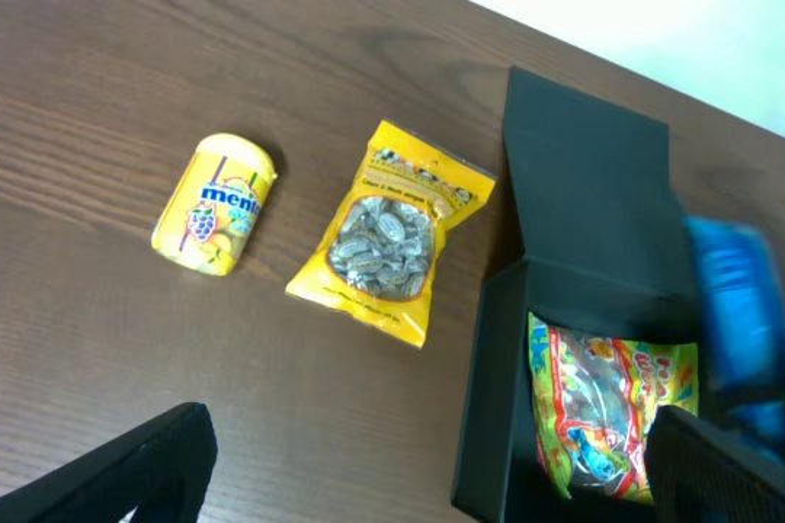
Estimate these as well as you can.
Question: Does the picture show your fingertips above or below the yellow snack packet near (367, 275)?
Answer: Below

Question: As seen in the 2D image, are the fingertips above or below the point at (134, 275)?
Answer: Below

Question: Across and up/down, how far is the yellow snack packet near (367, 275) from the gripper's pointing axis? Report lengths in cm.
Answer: Left by 4.6 cm, down by 9.6 cm

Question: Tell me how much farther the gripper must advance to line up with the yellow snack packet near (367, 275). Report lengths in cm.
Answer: 25.0 cm

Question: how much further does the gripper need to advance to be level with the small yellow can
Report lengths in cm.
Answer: 22.0 cm

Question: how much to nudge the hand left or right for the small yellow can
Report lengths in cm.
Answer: Left by 14.4 cm

